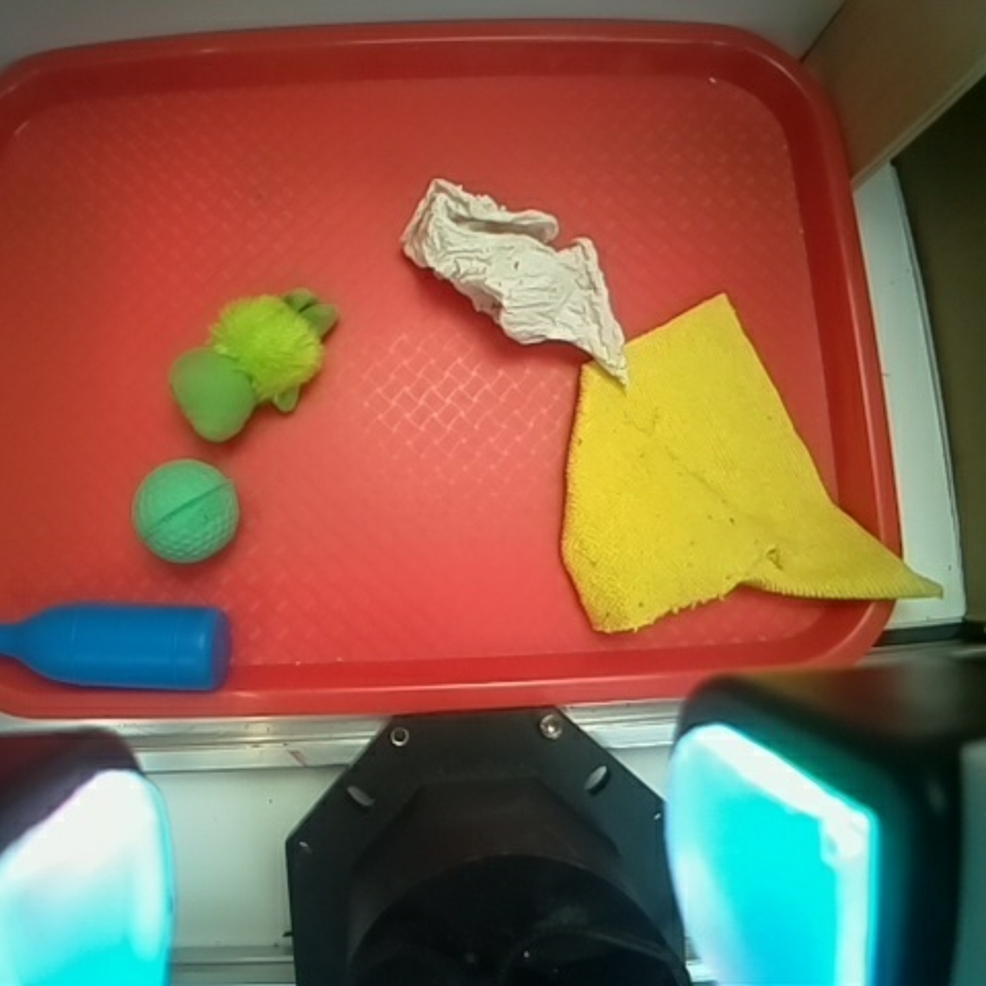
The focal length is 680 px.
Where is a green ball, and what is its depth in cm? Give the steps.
Position in the image: (187, 510)
Edges: (134, 511), (239, 511)
Size in the image = 239 - 134 = 105 px
Physical size: about 3.8 cm
Distance from the camera = focal length * physical size / size in the image = 680 * 3.8 / 105 = 24.6 cm
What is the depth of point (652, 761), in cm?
27.9
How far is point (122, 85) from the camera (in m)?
0.30
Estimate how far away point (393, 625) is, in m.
0.28
